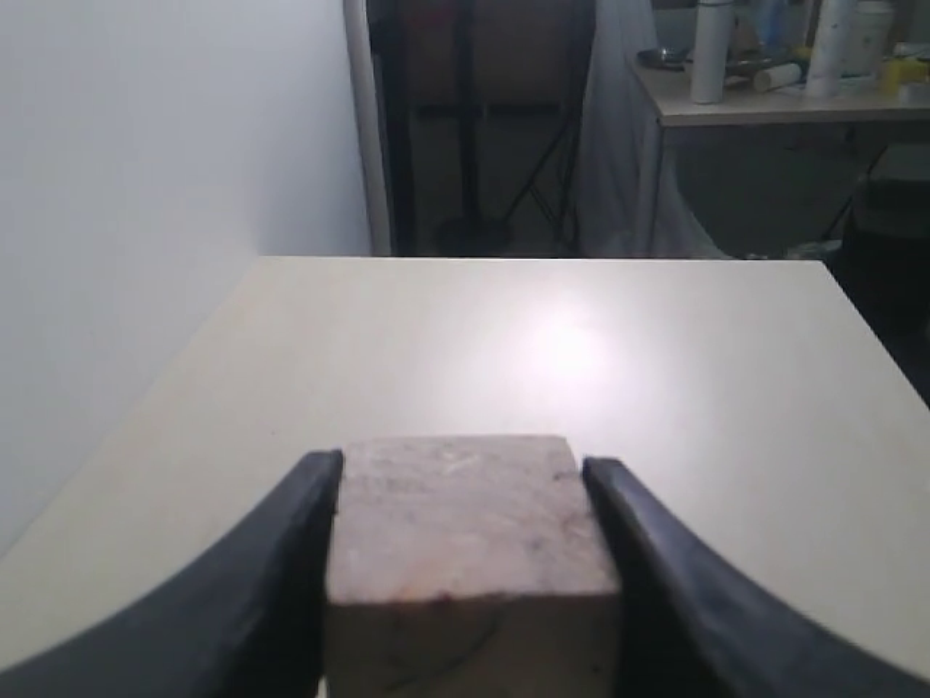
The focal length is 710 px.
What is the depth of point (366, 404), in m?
0.640
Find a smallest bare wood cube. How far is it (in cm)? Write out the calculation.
Pixel: (472, 588)
Edge pixels: (329, 567), (612, 567)
Apparent span = 612 - 329 = 283 px
True span ≈ 3.5 cm
Depth = focal length × true span / apparent span = 710 × 3.5 / 283 = 8.8 cm
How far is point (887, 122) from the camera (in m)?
1.578
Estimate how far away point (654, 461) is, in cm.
56.2
